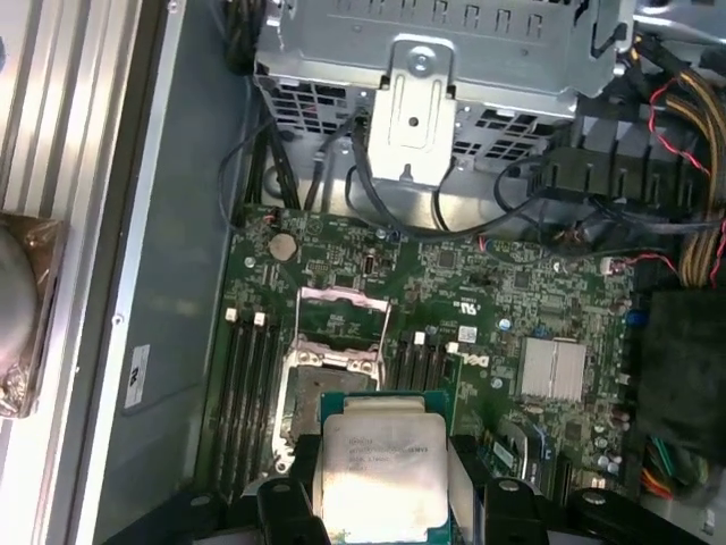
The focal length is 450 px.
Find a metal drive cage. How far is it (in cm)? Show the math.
Position in the image: (414, 103)
Edges: (264, 93), (598, 93)
Span in pixels = 598 - 264 = 334 px
Actual span: about 19.4 cm
Distance = focal length * actual span / span in pixels = 450 * 19.4 / 334 = 26.1 cm
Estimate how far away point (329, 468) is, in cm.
15.3
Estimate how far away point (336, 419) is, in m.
0.156
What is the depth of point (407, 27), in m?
0.264
